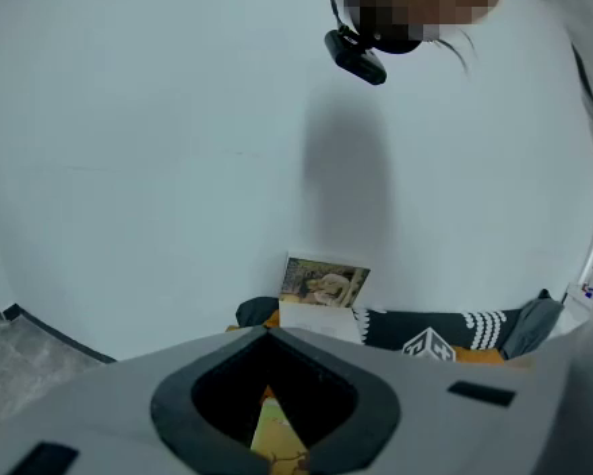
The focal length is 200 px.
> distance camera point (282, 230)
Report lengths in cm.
About 48.8 cm.
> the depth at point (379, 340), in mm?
I'd estimate 546 mm.
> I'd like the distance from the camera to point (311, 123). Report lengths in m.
About 0.414 m.
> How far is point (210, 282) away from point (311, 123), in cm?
The distance is about 47.7 cm.
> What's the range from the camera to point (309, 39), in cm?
34.8 cm or so.
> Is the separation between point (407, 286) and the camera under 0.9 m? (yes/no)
Yes.
